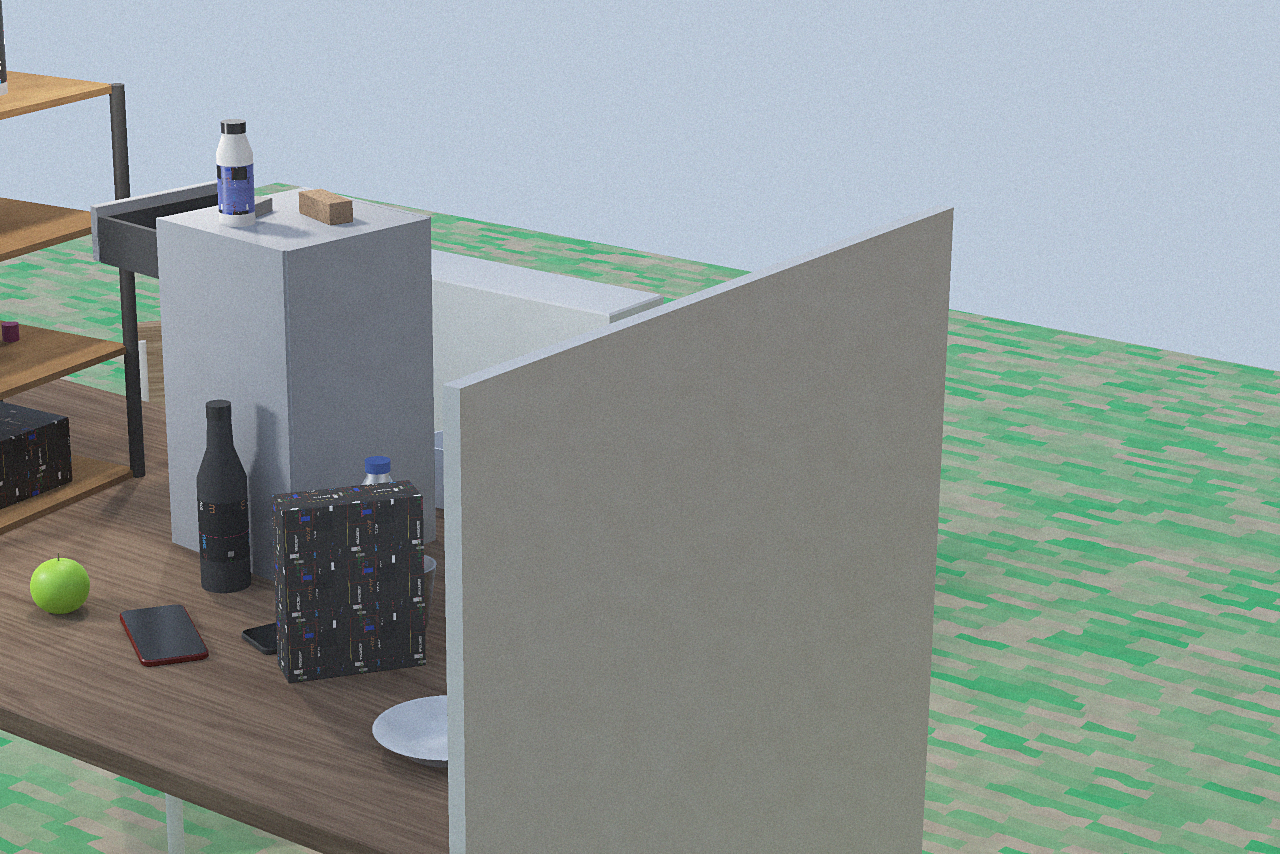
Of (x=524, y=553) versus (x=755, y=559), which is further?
(x=755, y=559)

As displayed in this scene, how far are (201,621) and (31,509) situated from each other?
446 millimetres

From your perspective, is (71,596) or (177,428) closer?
(71,596)

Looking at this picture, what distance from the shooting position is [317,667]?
9.270ft

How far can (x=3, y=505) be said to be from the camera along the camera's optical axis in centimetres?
331.5

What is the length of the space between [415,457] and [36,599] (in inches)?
19.73

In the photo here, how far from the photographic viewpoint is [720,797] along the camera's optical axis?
273.1cm

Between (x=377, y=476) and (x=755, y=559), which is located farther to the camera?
(x=377, y=476)

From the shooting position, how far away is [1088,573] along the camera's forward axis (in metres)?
5.69

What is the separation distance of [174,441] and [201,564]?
0.19 meters

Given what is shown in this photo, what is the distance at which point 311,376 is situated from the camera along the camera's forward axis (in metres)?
3.03

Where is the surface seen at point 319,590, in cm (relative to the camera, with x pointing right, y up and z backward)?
(-35.2, -18.0, -279.9)

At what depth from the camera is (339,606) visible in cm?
281.3

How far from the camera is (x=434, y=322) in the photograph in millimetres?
4685

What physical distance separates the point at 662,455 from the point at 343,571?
47.3cm

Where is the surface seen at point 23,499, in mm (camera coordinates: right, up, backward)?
(-810, -95, -3345)

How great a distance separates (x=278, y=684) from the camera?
2.82 meters
